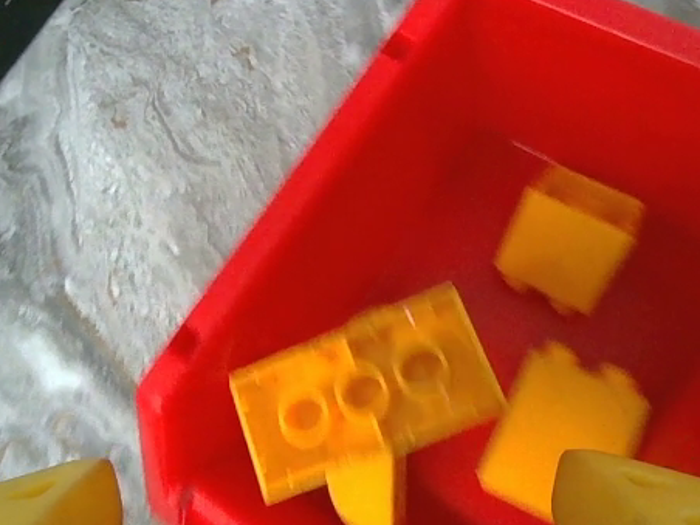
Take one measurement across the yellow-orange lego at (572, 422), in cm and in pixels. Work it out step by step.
Real size ≈ 3.9 cm
Edge pixels: (534, 512), (593, 374)
Size in pixels = √((593 − 534)² + (512 − 374)²) = 150 px
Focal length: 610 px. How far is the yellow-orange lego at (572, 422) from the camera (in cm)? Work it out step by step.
Depth = focal length × real size ÷ size in pixels = 610 × 3.9 ÷ 150 = 15.9 cm
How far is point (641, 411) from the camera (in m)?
0.156
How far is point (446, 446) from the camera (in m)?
0.194
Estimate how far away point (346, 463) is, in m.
0.149
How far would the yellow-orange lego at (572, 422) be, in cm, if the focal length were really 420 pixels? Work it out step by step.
Depth = focal length × real size ÷ size in pixels = 420 × 3.9 ÷ 150 = 10.9 cm
